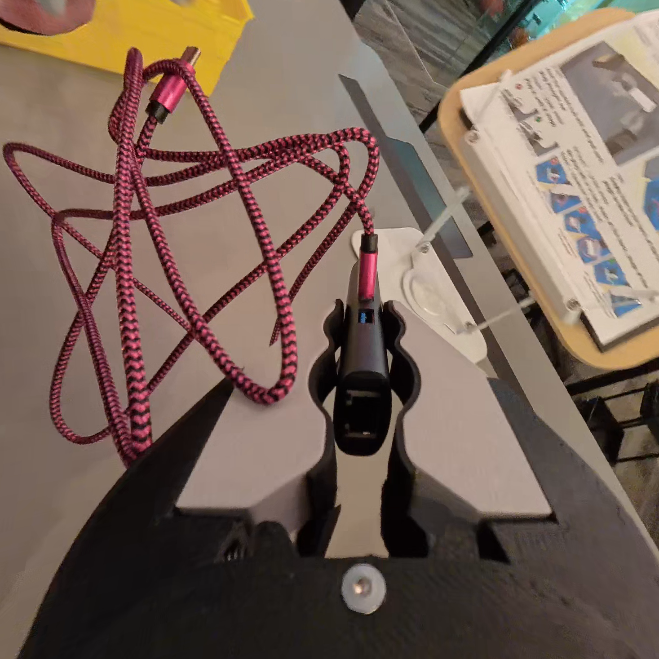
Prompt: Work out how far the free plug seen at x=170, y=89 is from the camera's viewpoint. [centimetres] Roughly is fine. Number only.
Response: 14

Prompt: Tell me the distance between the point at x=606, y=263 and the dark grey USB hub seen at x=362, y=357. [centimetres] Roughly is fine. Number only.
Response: 35

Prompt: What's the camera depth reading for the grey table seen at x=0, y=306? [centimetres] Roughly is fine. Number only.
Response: 26

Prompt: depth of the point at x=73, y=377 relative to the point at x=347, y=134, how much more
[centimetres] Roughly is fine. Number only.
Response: 13

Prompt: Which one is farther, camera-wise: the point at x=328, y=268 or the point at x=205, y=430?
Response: point at x=328, y=268

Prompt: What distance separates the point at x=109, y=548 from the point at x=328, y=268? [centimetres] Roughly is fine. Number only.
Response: 38

